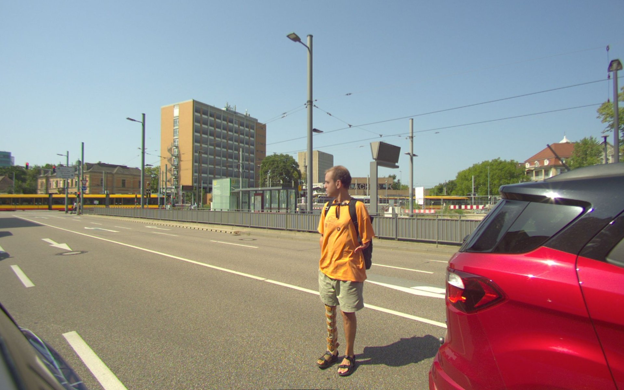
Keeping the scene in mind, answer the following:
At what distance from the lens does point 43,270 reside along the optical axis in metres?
7.13

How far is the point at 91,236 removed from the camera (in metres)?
14.6

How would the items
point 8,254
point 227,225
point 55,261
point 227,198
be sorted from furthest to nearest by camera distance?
point 227,198 → point 227,225 → point 8,254 → point 55,261

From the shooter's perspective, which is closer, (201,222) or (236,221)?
(236,221)

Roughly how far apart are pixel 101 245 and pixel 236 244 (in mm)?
4534

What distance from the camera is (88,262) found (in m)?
8.11

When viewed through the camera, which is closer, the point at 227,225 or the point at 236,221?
the point at 236,221

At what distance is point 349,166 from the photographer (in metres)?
2.65

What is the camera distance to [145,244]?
11511 mm

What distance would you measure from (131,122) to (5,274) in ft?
78.6

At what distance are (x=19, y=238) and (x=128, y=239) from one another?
5.48 meters

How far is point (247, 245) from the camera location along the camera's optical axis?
11.7 m

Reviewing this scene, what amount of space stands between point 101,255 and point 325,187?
28.6 feet

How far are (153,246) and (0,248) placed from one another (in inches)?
197

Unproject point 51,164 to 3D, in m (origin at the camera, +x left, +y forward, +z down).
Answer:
(32.96, 41.80, -3.67)

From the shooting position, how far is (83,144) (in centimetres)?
4196

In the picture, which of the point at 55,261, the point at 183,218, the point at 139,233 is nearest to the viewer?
the point at 55,261

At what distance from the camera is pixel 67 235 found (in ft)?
50.0

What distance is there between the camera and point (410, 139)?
22.2 metres

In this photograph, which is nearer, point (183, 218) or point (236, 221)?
point (236, 221)

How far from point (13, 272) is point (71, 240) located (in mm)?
7037

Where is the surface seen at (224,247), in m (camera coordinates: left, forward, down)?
(2.80, 10.94, 1.77)

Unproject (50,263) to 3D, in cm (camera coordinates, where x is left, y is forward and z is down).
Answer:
(632, 798, 167)
